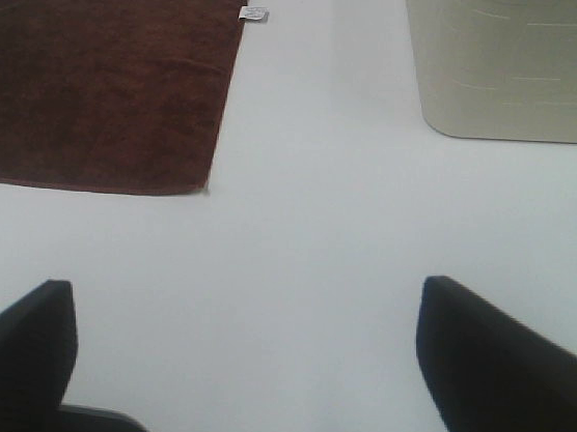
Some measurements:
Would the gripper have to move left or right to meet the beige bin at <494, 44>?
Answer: Right
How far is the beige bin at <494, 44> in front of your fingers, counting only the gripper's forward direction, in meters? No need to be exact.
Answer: 0.29 m
